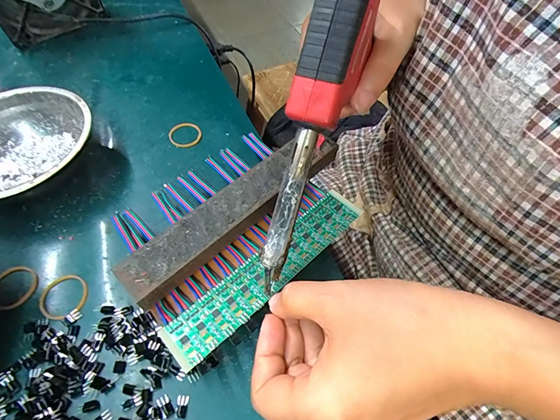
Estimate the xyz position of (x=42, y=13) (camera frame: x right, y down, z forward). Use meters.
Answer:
(-0.297, -0.246, 0.404)

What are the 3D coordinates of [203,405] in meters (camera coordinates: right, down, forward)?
(-0.046, 0.119, 0.196)

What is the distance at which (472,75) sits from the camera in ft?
0.57

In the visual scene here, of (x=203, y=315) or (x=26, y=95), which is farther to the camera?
(x=26, y=95)

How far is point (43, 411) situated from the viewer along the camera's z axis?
18.9cm

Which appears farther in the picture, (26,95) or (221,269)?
(26,95)

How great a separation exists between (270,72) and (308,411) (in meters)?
0.71

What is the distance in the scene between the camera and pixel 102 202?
0.916 feet

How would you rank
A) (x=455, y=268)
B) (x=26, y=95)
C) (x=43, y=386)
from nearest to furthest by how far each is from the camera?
(x=43, y=386)
(x=455, y=268)
(x=26, y=95)

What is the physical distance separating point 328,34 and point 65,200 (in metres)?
0.26

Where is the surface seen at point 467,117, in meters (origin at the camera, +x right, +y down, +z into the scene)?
(0.103, -0.051, 0.177)

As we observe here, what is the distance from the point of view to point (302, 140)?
0.602 feet

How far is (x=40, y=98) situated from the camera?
305mm

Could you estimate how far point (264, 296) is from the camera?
0.21 m

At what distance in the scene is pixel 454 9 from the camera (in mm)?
181

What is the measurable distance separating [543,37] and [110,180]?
12.28 inches

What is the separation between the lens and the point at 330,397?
0.454 ft

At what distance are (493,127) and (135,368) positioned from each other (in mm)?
248

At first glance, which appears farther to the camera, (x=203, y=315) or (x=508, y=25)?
(x=203, y=315)

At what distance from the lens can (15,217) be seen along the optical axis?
0.892 ft

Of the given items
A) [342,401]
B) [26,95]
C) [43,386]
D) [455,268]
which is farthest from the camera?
[26,95]

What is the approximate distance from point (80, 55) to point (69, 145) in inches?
6.31

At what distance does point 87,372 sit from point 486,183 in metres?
0.26
